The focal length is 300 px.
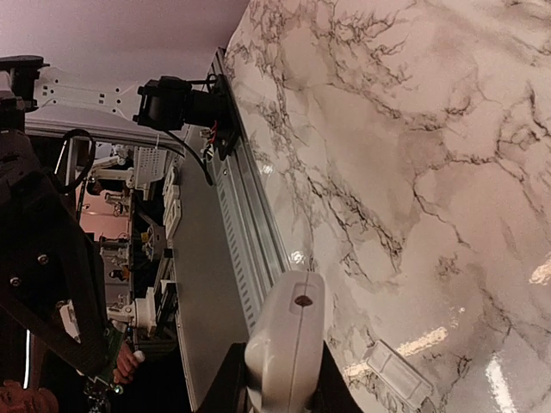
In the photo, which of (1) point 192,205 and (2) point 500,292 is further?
(1) point 192,205

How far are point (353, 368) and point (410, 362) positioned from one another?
0.056m

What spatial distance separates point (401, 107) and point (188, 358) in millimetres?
671

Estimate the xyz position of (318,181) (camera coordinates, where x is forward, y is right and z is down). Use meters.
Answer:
(0.268, 0.045, -0.021)

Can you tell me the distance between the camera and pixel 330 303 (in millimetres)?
238

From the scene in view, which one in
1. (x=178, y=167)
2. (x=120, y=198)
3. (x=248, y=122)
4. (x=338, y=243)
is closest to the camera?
(x=338, y=243)

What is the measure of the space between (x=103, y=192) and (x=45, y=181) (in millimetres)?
4007

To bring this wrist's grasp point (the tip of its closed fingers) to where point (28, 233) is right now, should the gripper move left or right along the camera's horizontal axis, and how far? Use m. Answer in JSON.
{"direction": "left", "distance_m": 0.126}

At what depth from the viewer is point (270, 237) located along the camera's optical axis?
13.19 inches

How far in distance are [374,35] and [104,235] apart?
148.64 inches

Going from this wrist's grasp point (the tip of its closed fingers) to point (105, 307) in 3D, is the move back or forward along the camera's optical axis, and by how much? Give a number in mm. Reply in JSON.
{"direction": "forward", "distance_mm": 49}

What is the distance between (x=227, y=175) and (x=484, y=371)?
417 mm

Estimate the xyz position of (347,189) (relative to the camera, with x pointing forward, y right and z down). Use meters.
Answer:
(0.234, 0.063, -0.012)

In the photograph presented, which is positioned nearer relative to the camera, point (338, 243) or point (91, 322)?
point (91, 322)

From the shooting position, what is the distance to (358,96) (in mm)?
228

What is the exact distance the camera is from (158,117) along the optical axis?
43.2 centimetres

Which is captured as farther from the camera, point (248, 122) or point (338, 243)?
point (248, 122)

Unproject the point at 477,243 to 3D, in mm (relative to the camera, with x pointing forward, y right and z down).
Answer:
(135, 115, 22)

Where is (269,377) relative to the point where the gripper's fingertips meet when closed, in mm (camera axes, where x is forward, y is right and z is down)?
(-29, -2, -9)

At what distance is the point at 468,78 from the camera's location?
0.462 ft

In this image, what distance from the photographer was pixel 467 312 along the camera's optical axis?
0.134 m

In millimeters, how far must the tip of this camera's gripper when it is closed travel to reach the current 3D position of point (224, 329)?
377

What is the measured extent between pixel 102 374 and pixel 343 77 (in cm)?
27.8

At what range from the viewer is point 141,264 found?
298.3 centimetres

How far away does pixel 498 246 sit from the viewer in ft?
0.406

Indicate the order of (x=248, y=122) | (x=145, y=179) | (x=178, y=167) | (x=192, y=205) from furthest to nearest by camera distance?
(x=145, y=179), (x=178, y=167), (x=192, y=205), (x=248, y=122)

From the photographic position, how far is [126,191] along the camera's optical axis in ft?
11.030
